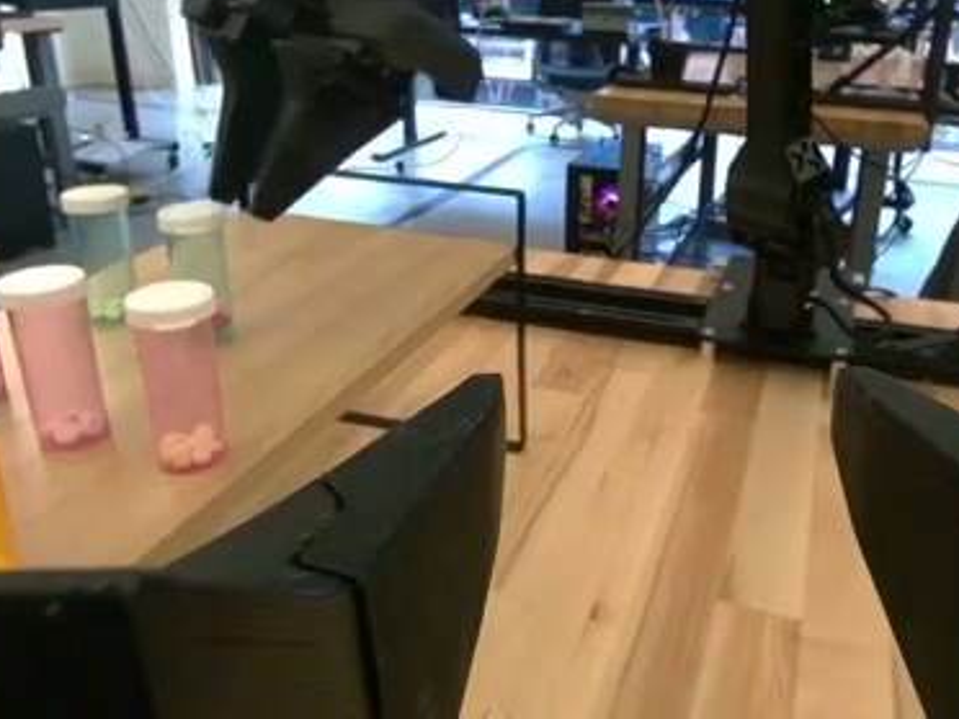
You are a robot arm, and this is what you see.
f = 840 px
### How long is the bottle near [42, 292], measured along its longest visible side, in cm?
6.6 centimetres

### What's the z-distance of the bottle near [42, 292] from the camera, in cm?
27.8 centimetres

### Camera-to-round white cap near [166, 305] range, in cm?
26.6 centimetres

